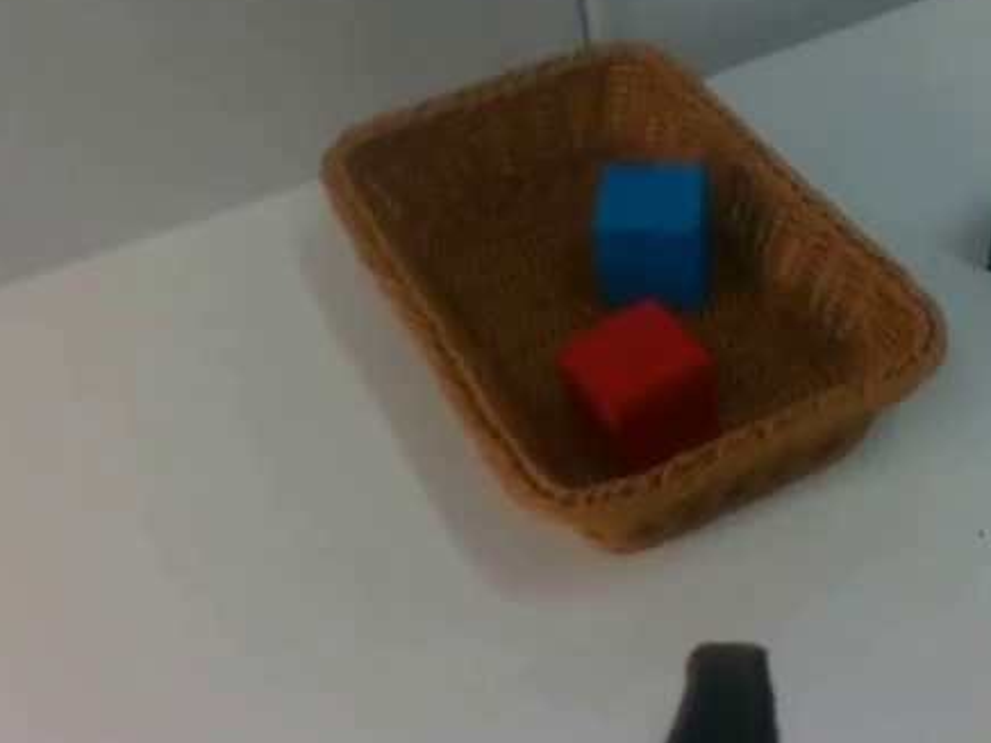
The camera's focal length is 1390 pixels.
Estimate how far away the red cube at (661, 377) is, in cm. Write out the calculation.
Physical size ≈ 6.4 cm
Edge pixels: (578, 419), (708, 354)
Apparent size = √((708 - 578)² + (419 - 354)²) = 145 px
Depth = focal length · physical size / apparent size = 1390 · 6.4 / 145 = 61.4 cm
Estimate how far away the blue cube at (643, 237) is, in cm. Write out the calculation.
Physical size ≈ 5.4 cm
Edge pixels: (592, 237), (708, 237)
Apparent size = 708 - 592 = 116 px
Depth = focal length · physical size / apparent size = 1390 · 5.4 / 116 = 64.7 cm
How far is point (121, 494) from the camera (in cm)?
63.1
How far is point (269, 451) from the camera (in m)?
0.643
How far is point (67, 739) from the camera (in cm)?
54.1
